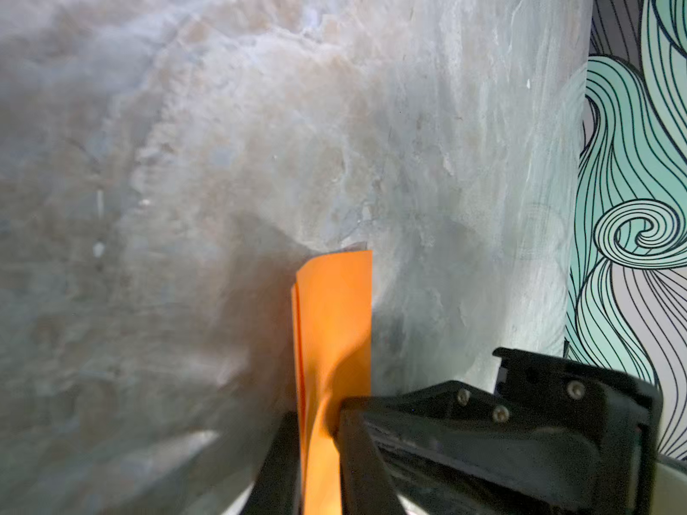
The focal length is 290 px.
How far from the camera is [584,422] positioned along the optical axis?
11.8 cm

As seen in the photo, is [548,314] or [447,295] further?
[548,314]

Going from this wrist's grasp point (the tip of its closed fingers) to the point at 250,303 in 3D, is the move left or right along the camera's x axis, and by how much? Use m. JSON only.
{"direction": "left", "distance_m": 0.020}

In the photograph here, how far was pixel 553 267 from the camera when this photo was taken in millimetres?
417

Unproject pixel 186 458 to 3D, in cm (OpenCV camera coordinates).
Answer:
(-4.2, 5.0, 7.3)

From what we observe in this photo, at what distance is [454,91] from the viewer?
163 mm

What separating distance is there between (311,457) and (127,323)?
74 millimetres

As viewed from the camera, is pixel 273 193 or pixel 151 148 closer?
pixel 151 148

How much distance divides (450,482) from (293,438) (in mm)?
70

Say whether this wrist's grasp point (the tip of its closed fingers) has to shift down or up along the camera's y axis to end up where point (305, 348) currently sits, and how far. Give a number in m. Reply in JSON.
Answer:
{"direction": "up", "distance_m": 0.023}

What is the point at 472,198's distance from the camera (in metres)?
0.19

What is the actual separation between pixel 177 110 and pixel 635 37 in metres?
0.67

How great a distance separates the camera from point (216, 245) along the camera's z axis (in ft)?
0.25

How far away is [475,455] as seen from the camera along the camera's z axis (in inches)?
4.09

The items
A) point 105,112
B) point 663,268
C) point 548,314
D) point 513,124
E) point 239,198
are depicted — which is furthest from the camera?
point 663,268

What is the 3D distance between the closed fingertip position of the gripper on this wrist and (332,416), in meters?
0.01

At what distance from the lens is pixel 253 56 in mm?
80

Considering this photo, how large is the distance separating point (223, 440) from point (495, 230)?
22.5 centimetres

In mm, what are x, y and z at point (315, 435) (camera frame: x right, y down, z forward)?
(-10, 59, 100)

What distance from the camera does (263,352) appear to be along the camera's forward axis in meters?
0.09

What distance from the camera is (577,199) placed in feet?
1.85

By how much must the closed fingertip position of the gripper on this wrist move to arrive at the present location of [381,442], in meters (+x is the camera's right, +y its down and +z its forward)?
(0.021, 0.012, 0.013)

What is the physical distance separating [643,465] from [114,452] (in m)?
0.19

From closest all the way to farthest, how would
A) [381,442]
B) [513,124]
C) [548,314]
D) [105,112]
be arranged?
[105,112], [381,442], [513,124], [548,314]

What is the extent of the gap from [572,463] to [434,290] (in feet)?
0.28

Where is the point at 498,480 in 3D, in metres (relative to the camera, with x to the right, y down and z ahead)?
(0.054, 0.073, 0.104)

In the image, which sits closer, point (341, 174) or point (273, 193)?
point (273, 193)
